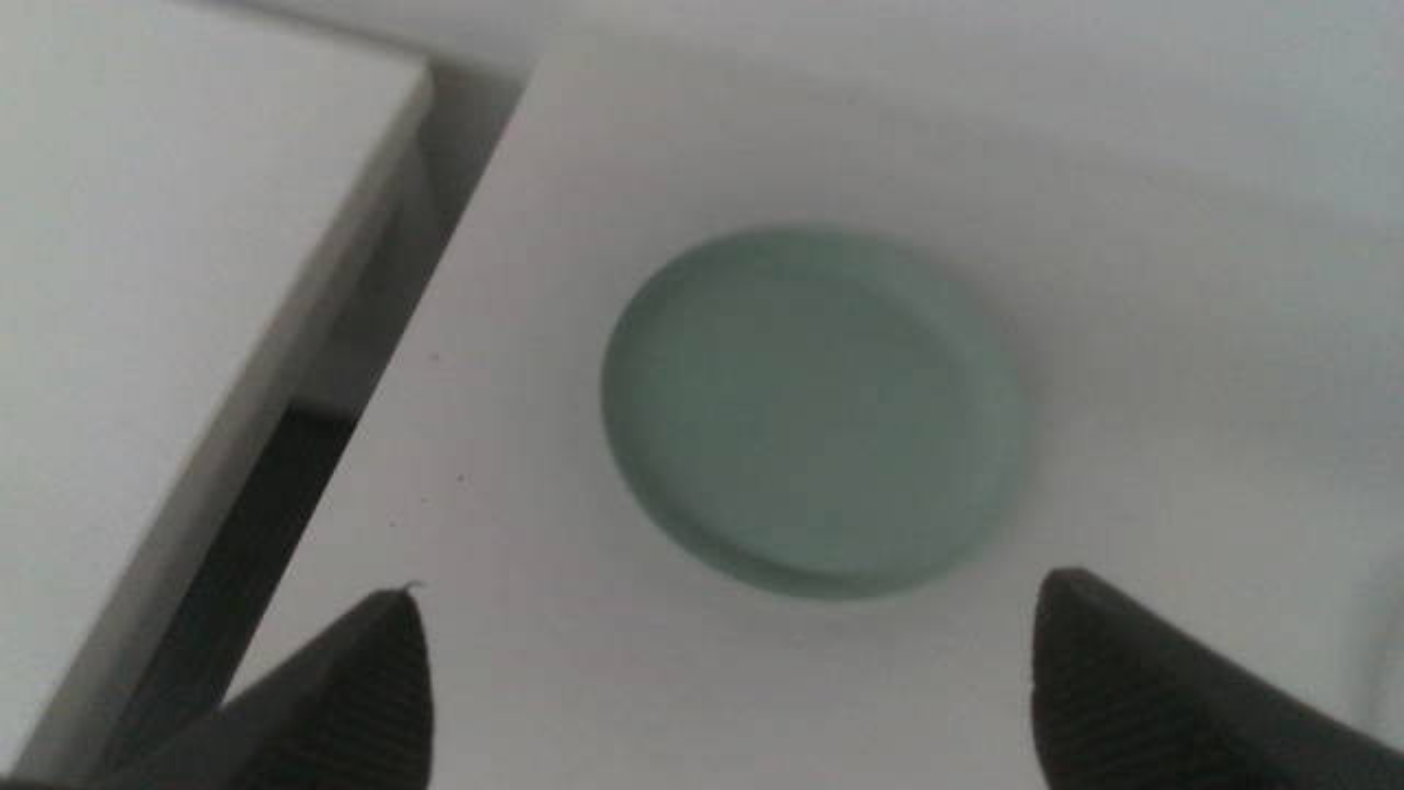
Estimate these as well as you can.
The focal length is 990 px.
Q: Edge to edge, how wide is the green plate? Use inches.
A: 7.4 inches.
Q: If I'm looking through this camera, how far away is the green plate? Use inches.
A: 17.7 inches.
